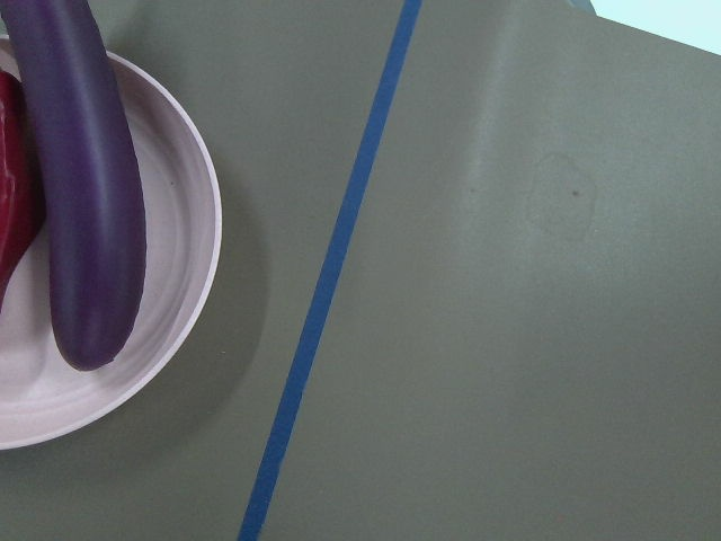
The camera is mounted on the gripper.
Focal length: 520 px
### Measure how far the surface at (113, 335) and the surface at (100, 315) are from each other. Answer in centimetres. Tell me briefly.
distance from the surface at (113, 335) to the surface at (100, 315) is roughly 1.2 centimetres

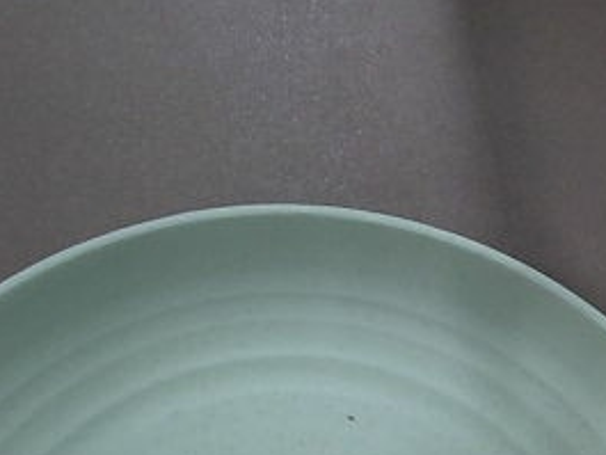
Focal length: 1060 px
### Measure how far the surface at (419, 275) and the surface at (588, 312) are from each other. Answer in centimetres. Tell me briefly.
distance from the surface at (419, 275) to the surface at (588, 312) is roughly 4.1 centimetres

